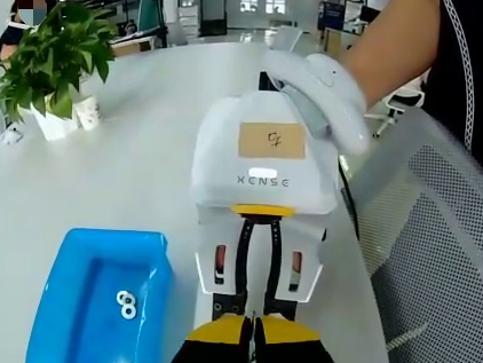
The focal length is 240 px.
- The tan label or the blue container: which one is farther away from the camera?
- The blue container is further.
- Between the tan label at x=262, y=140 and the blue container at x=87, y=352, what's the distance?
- They're about 24.7 cm apart.
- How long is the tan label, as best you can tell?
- 2.5 cm.
